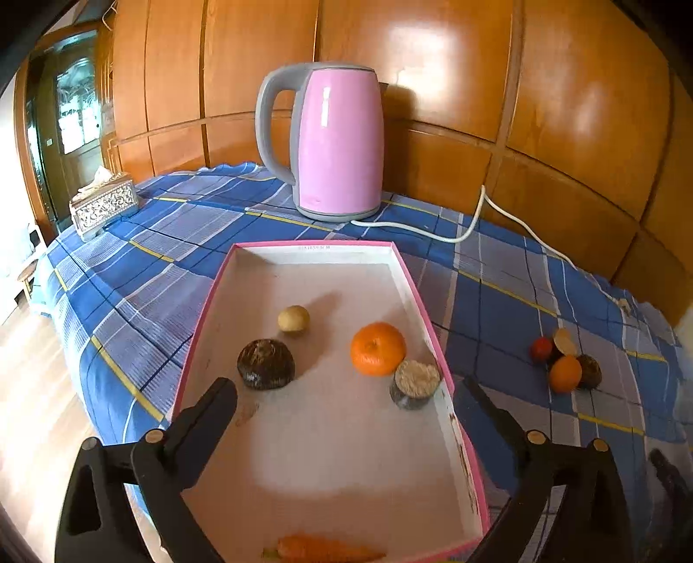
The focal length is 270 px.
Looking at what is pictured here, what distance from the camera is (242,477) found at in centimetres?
13.9

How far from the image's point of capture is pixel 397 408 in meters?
0.186

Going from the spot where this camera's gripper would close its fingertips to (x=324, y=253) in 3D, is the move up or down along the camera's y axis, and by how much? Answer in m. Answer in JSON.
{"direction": "up", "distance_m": 0.091}

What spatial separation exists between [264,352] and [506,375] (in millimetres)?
220

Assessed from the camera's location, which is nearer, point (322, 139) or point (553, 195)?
point (322, 139)

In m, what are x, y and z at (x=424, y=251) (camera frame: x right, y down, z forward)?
(0.111, -0.069, 0.351)

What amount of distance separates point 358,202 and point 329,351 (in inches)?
9.97

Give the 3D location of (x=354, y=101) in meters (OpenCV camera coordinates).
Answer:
(0.013, -0.269, 0.284)

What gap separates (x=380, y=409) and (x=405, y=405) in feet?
0.062

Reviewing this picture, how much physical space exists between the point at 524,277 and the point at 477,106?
0.323m

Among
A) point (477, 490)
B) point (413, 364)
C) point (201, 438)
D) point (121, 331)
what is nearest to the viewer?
point (201, 438)

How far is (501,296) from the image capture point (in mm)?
303

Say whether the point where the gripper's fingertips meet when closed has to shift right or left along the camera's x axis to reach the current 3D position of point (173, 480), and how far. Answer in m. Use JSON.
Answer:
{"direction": "left", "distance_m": 0.048}

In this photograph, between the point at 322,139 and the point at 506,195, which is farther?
the point at 506,195

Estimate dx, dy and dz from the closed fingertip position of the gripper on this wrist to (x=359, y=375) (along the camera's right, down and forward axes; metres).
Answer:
(0.012, 0.024, 0.076)

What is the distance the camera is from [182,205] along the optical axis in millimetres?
462

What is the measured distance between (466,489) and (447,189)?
509 mm

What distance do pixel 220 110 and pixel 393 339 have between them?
2.504 feet

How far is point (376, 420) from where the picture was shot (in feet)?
0.587

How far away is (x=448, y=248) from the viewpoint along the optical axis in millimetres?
369

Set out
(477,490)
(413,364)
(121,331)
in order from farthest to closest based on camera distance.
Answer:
1. (121,331)
2. (413,364)
3. (477,490)

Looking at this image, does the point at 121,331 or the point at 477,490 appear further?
the point at 121,331

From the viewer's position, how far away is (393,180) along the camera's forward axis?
0.511 meters

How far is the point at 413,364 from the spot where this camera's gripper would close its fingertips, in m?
0.078

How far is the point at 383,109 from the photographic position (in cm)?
42.1

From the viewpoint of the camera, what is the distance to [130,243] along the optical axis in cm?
35.7

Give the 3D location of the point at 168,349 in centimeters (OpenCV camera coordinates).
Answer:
(-16.5, 4.5, 20.9)
